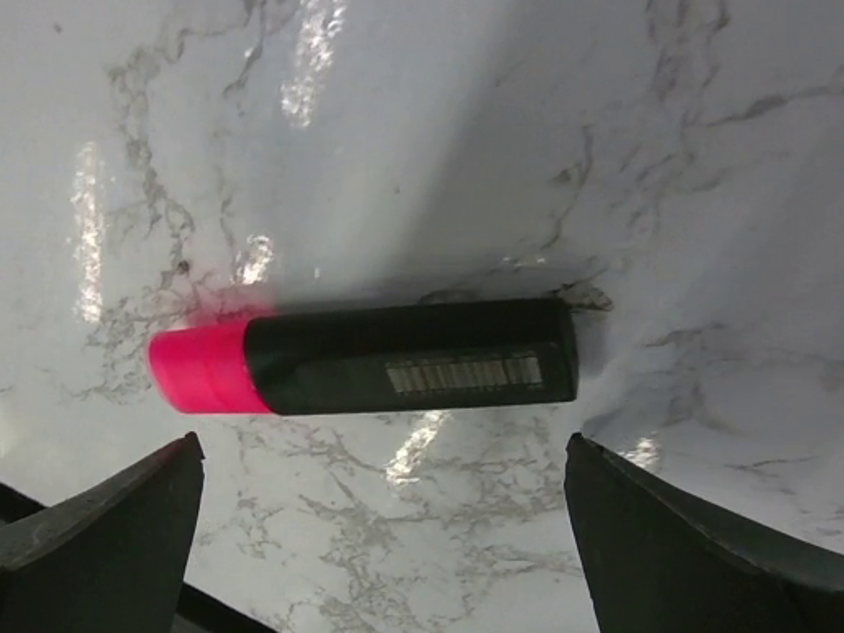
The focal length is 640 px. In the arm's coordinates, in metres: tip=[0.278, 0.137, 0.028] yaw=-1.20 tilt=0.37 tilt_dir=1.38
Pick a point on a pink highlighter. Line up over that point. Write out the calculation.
Pink highlighter: at (464, 355)
Where the gripper would land: (406, 399)
Gap right in the image ≈ 0.017 m
Gap up in the image ≈ 0.031 m
Image right, in the arm's axes = (cos(yaw), sin(yaw)) = (cos(-1.20), sin(-1.20)) = (0.362, -0.932)
Image up, in the arm's axes = (-sin(yaw), cos(yaw)) = (0.932, 0.362)
Move = gap right * image right + gap up * image up = 0.017 * (0.362, -0.932) + 0.031 * (0.932, 0.362) = (0.035, -0.005) m
New position = tip + move = (0.278, 0.137) + (0.035, -0.005) = (0.313, 0.132) m
Distance to move = sqrt(0.035^2 + (-0.005)^2) = 0.035 m
Lined up before moving (within 0.02 m)? 0.035 >= 0.02, so no
